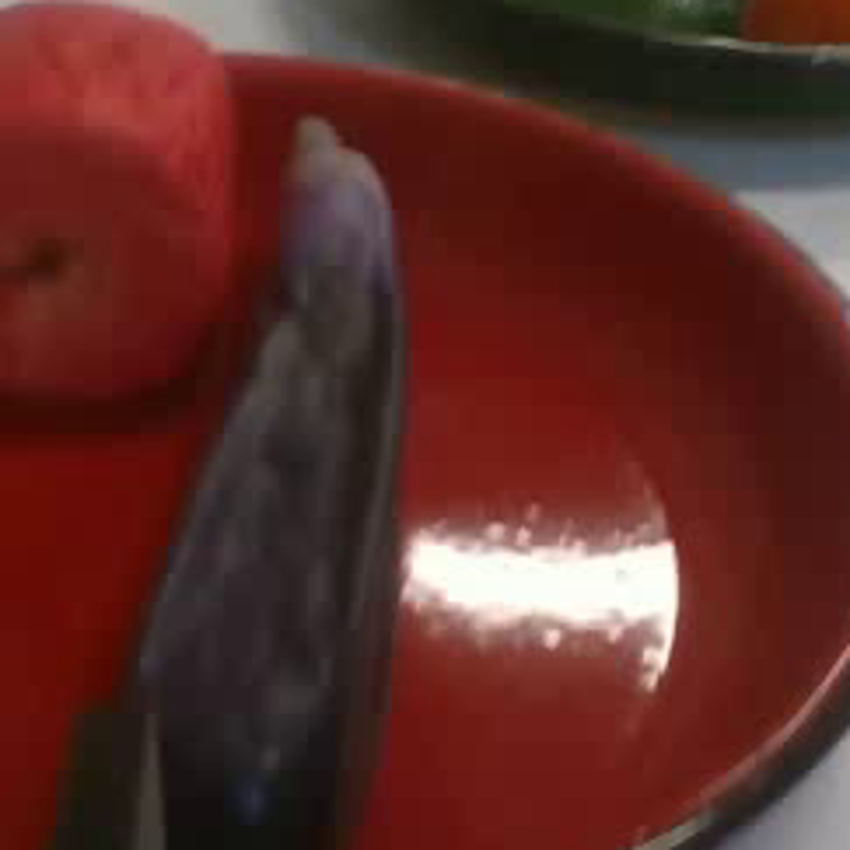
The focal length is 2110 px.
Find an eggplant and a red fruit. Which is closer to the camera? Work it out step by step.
Eggplant: at (267, 641), depth ≈ 30.1 cm
Red fruit: at (64, 141), depth ≈ 37.1 cm
Depths: 30.1 < 37.1
Closer to the camera: eggplant
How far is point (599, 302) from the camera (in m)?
0.419
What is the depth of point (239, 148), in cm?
44.5
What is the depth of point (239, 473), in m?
0.337
